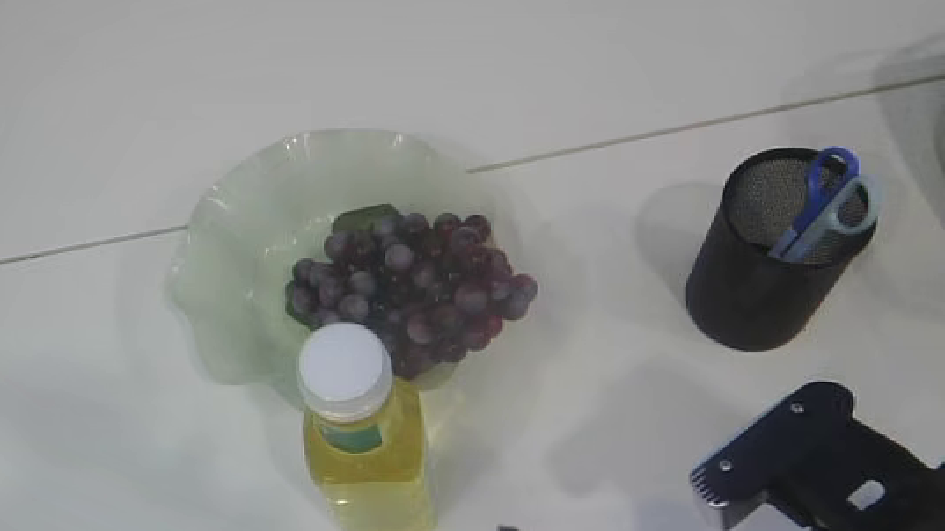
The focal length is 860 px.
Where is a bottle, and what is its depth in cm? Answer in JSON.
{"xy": [365, 426], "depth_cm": 39.0}
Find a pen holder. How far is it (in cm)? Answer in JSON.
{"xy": [752, 299], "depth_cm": 51.6}
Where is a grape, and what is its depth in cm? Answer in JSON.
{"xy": [470, 298], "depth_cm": 49.3}
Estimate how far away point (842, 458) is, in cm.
36.0
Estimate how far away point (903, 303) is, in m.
0.570
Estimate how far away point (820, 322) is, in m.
0.571
